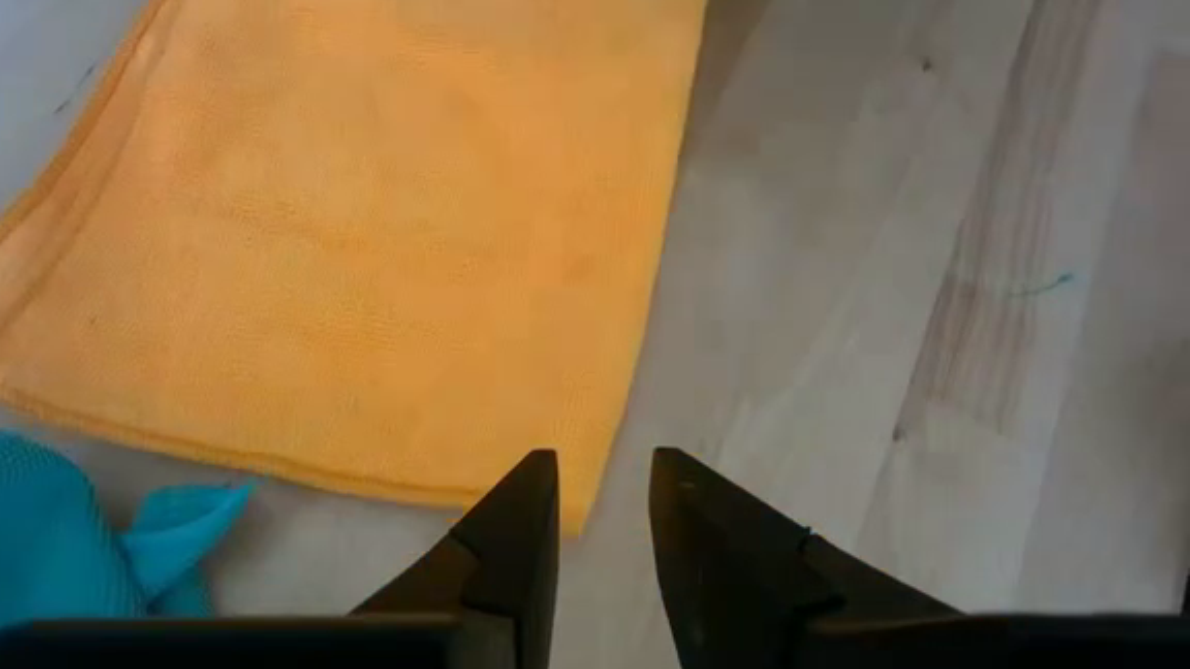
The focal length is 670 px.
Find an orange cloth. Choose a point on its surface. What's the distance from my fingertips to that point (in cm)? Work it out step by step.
Where the fingertips would meet: pixel (596, 485), depth ≈ 11.0 cm
Orange cloth: pixel (306, 285), depth ≈ 21.7 cm
Forward = object depth - fingertip depth = 21.7 - 11.0 = 10.7 cm
Right of the fingertips ≈ -8.4 cm
Down from the fingertips ≈ -4.6 cm
Distance = √(forward² + right² + down²) = √(10.7² + (-8.4)² + (-4.6)²) = 14.4 cm
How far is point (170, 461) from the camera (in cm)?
19.9
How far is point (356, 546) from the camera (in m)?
0.19
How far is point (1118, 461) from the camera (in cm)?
21.0
